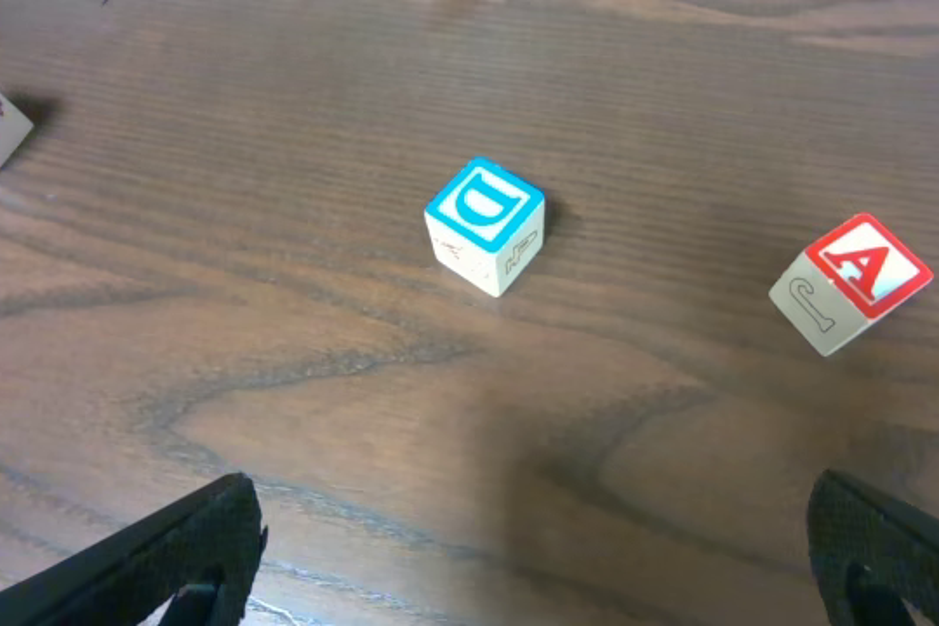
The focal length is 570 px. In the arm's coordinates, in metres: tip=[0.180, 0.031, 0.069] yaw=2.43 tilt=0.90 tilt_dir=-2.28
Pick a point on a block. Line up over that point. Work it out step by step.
Block: pixel (856, 272)
Spot straight below the gripper: (527, 552)
Error right in the image ≈ 0.101 m
Error up in the image ≈ 0.078 m
Image right, in the arm's axes = (cos(yaw), sin(yaw)) = (cos(2.43), sin(2.43)) = (-0.757, 0.653)
Image up, in the arm's axes = (-sin(yaw), cos(yaw)) = (-0.653, -0.757)
Move = error right × image right + error up × image up = 0.101 × (-0.757, 0.653) + 0.078 × (-0.653, -0.757) = (-0.127, 0.007) m
Target = tip + move = (0.180, 0.031) + (-0.127, 0.007) = (0.053, 0.038) m
Distance to move = √((-0.127)² + 0.007²) = 0.127 m
Already lined up (within 0.02 m)? 0.127 ≥ 0.02, so no
